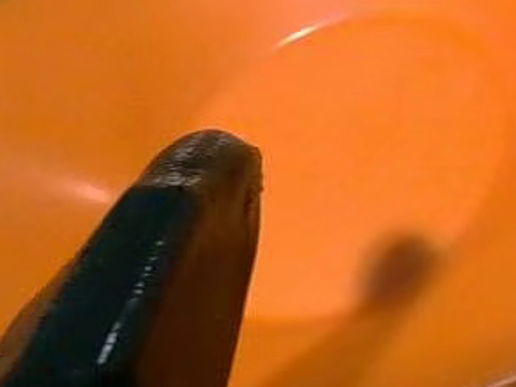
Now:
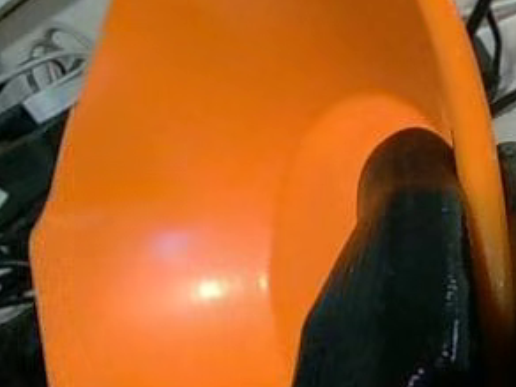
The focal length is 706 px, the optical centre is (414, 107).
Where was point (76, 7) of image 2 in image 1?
hidden
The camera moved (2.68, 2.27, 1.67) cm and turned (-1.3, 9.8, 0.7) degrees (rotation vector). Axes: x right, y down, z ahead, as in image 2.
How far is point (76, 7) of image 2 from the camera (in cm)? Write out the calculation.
In image 1: hidden, so can't triangulate
Estimated depth ≈ 61.3 cm
